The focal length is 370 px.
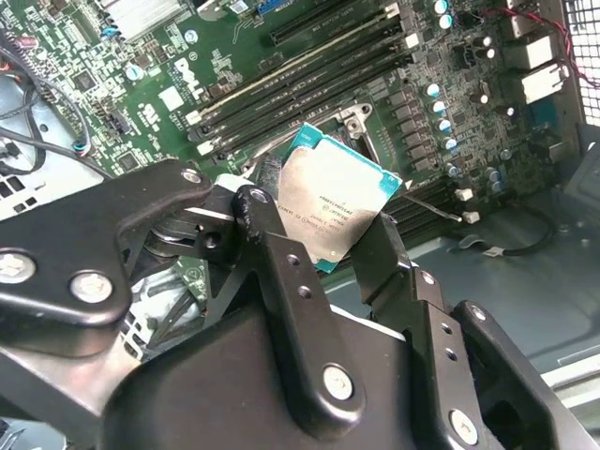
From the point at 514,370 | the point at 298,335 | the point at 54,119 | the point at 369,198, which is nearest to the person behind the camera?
the point at 298,335

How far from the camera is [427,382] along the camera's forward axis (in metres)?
0.075

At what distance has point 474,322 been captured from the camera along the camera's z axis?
0.107 metres

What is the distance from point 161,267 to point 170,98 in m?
0.191

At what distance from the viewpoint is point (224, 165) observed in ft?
0.903

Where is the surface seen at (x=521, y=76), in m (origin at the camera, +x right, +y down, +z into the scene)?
(0.141, -0.093, 0.231)

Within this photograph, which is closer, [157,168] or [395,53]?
[157,168]

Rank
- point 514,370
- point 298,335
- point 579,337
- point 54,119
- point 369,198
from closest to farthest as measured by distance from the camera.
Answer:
point 298,335 < point 514,370 < point 369,198 < point 579,337 < point 54,119

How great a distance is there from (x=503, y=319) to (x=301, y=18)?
0.719 feet

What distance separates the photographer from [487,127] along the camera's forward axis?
0.882ft

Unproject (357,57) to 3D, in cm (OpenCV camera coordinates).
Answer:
(3.9, -11.0, 24.5)

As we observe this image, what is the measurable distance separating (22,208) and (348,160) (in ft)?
0.855

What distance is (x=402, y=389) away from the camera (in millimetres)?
77

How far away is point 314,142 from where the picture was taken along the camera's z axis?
134 mm

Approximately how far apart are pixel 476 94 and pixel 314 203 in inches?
7.21

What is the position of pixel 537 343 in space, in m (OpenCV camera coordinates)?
(0.124, 0.062, 0.190)

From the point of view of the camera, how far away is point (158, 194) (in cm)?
9.0

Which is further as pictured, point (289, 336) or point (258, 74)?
point (258, 74)

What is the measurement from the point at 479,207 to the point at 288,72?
0.592ft

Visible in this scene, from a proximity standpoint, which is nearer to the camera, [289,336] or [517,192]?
[289,336]

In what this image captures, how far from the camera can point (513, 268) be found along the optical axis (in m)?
0.242

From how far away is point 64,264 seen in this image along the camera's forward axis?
0.061 meters

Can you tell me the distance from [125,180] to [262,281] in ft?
0.135
